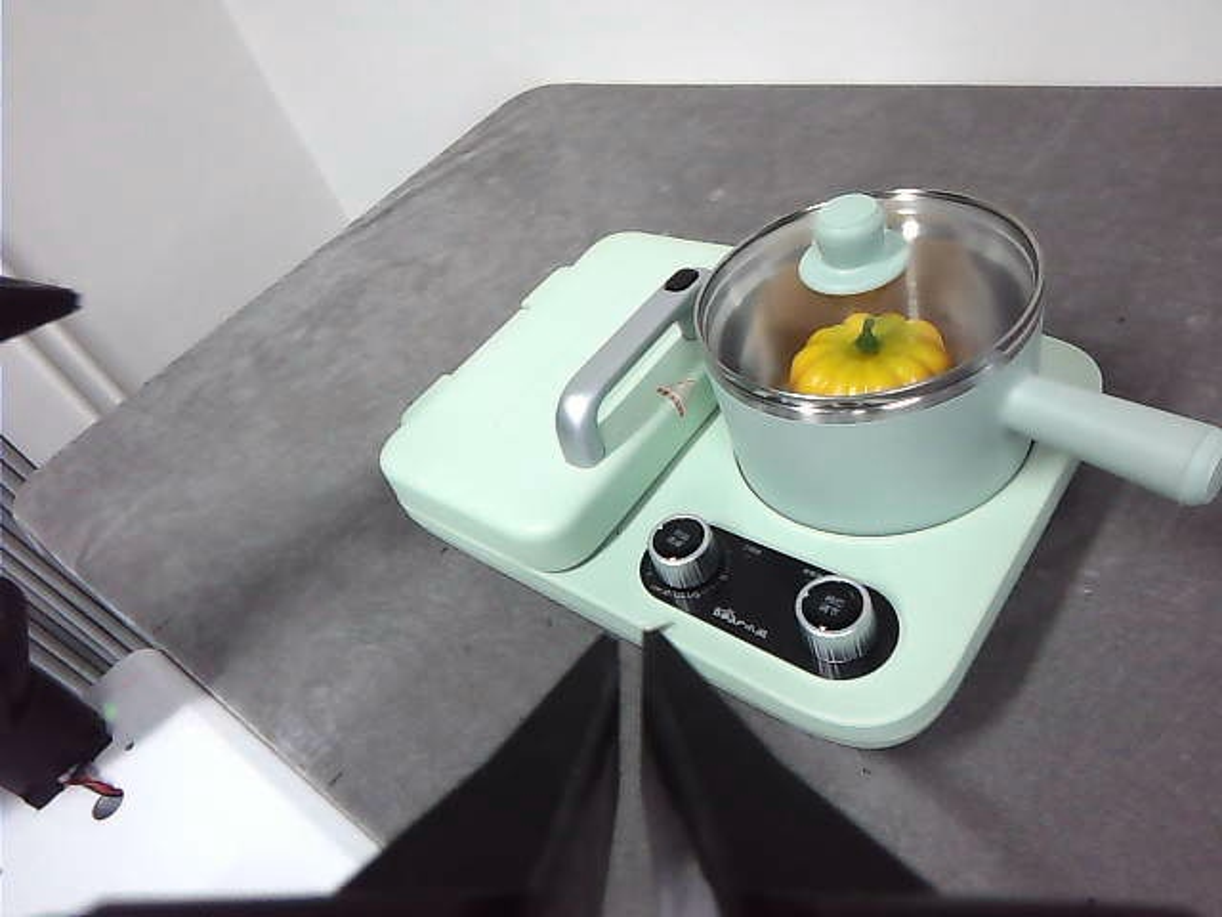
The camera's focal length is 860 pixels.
1. Wiping the photo from its left edge toward its right edge, which gets reached sooner, the chrome handle near (583, 447) or the lid near (944, 258)?
the chrome handle
2. In a selfie-style mirrored version of this photo, is the lid near (944, 258) on the right side?
no
